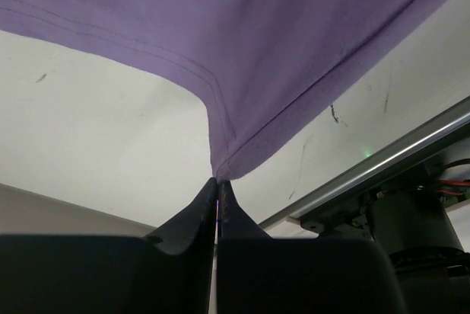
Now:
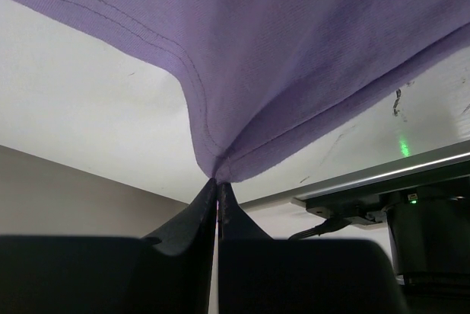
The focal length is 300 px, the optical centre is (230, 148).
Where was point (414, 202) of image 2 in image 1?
[381, 198]
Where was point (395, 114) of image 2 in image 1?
[337, 121]
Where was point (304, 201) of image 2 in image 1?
[298, 219]
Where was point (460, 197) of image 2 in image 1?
[421, 187]
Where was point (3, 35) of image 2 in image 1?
[54, 101]
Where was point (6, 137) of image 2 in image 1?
[46, 188]
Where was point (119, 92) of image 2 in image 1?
[133, 133]
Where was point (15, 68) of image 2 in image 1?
[60, 125]
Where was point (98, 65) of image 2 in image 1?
[117, 114]
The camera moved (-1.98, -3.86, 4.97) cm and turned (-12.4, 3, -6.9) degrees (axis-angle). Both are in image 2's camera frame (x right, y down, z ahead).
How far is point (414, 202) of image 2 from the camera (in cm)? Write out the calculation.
In image 1: (381, 198)
Lens distortion: small
Without the rotation = (381, 198) rotated by (12.4, -3, 6.9) degrees = (356, 148)
Parallax in x = 356 - 414 = -58 px
Pixels from centre = 356 - 230 = 126 px
Depth = (focal length * move right - pixels from centre * move ahead) / parallax = (300 * (-1.98) - 126 * 4.97) / (-58) = (-594 - 626.22) / (-58) = -1220.22 / (-58) = 21.0 cm
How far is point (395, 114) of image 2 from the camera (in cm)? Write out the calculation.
In image 1: (337, 121)
Lens distortion: small
Without the rotation = (337, 121) rotated by (12.4, -3, 6.9) degrees = (330, 67)
Parallax in x = 330 - 395 = -65 px
Pixels from centre = 330 - 230 = 100 px
Depth = (focal length * move right - pixels from centre * move ahead) / parallax = (300 * (-1.98) - 100 * 4.97) / (-65) = (-594 - 497) / (-65) = -1091 / (-65) = 16.8 cm
